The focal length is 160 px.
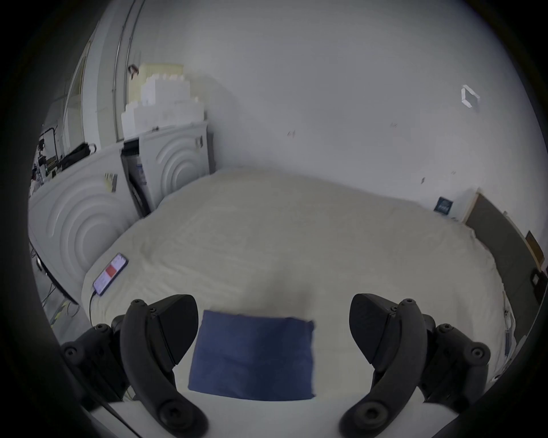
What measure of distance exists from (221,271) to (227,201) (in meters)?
0.376

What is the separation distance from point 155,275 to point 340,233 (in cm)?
64.6

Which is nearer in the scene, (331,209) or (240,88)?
(331,209)

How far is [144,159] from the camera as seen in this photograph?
609 mm

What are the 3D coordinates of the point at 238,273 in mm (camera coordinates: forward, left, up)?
(421, 100, -148)

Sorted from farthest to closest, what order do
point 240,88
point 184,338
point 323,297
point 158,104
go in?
point 240,88 → point 158,104 → point 323,297 → point 184,338

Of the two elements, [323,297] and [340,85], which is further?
[340,85]

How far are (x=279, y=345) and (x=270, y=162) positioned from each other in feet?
3.622

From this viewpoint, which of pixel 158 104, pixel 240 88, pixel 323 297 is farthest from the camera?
pixel 240 88

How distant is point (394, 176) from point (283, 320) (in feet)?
3.680

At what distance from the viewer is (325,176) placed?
106.0 centimetres

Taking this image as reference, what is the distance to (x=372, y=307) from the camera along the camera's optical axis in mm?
70

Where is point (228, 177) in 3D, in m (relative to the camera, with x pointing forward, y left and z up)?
(0.943, 0.283, 0.258)

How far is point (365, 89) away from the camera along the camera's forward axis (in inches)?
26.03

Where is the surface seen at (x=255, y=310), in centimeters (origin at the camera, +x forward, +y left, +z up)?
(34.0, 4.4, -21.4)

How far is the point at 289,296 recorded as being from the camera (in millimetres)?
376

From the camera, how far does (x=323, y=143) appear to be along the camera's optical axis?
0.945m

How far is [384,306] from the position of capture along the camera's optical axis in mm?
63

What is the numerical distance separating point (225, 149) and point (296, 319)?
125.0 centimetres

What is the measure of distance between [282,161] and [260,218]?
0.631 m

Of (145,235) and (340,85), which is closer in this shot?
(145,235)

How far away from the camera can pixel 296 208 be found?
70.8cm

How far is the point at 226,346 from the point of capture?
22.4 centimetres
